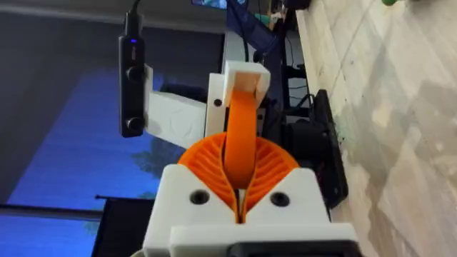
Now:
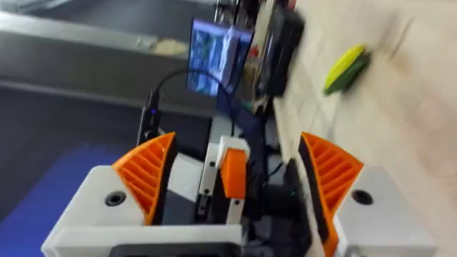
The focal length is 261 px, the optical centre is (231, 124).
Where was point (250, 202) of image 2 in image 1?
hidden
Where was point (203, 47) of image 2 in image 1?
out of view
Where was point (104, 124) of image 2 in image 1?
[109, 49]
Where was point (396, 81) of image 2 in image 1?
out of view
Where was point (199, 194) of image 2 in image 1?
hidden
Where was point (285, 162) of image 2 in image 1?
[311, 91]
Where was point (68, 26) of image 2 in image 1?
out of view
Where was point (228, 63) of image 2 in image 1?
out of view
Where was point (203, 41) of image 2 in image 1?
out of view
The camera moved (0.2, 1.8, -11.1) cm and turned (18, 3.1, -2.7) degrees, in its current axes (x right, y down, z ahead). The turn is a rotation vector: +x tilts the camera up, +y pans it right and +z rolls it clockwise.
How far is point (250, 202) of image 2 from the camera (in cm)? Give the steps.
Match in image 1: hidden, so can't triangulate
Estimated depth ~ 47.3 cm
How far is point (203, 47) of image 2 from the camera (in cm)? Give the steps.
Match in image 1: out of view, so can't triangulate
Estimated depth ~ 167.4 cm
